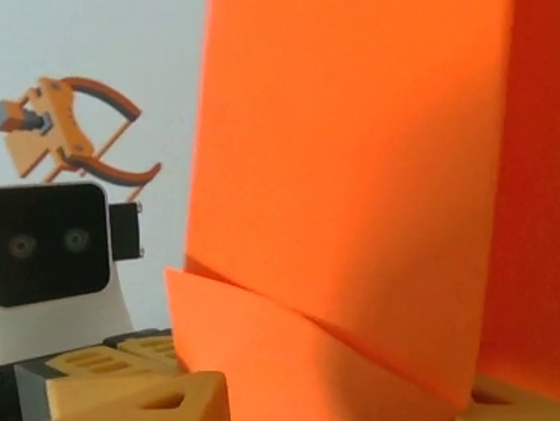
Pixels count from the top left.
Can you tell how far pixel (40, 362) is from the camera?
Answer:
About 18.2 centimeters
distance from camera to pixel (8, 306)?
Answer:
About 21.0 centimeters
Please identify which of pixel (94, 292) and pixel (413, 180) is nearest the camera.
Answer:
Pixel (413, 180)
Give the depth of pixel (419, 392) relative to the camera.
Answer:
About 8.3 centimeters
